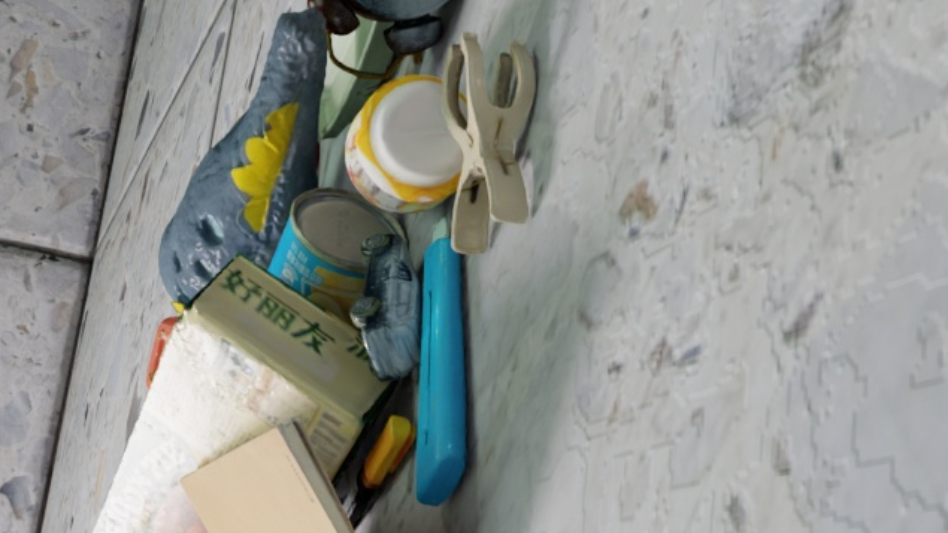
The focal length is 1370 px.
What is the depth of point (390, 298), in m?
0.690
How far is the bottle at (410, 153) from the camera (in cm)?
70.8
